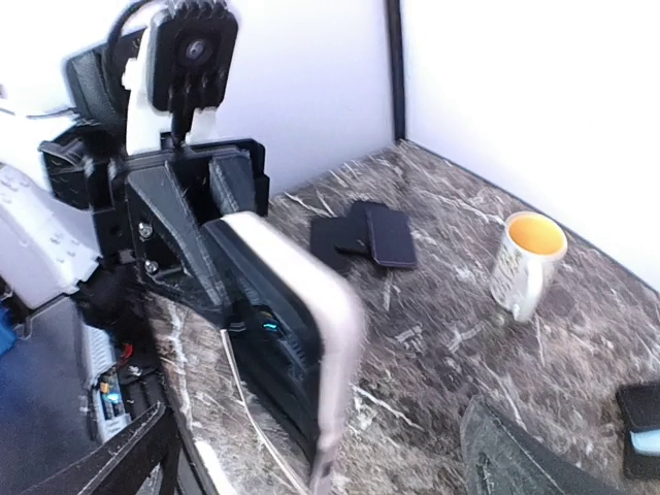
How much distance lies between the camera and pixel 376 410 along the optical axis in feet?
1.285

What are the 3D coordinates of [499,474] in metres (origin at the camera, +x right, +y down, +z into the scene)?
(0.040, 0.051, 0.061)

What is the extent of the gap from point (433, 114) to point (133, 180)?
0.784 meters

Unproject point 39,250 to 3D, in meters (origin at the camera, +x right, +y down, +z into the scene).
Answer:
(-0.371, 0.002, 0.366)

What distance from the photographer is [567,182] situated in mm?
538

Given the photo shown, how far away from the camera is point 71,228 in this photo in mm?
398

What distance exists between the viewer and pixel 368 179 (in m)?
0.748

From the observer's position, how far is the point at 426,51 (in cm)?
69.1

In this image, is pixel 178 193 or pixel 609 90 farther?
pixel 609 90

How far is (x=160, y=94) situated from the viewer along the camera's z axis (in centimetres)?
12.9

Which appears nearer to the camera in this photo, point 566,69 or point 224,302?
point 224,302

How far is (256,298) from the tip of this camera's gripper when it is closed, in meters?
0.043

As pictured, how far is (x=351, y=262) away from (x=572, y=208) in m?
0.439

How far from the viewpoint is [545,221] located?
422 mm

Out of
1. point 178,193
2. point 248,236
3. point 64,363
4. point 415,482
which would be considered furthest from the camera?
point 64,363

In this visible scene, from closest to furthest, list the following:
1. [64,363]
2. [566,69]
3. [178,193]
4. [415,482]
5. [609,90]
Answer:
[178,193] → [415,482] → [609,90] → [566,69] → [64,363]

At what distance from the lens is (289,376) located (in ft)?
0.339

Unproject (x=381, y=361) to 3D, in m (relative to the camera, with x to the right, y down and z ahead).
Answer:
(0.079, 0.147, 0.441)

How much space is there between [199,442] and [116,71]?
16.17 inches

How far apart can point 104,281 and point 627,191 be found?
32.67 inches

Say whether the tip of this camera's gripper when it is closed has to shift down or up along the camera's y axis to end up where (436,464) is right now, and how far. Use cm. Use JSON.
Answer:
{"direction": "down", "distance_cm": 19.0}

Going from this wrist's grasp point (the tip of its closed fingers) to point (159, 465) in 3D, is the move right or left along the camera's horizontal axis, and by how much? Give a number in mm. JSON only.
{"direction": "left", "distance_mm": 42}

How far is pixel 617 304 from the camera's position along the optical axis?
1.389 feet

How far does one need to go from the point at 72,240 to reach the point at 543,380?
64.9 cm

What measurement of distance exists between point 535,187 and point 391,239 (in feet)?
1.085

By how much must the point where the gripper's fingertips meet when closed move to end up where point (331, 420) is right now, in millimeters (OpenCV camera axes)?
(3, 0, 5)

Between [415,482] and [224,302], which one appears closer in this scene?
[224,302]
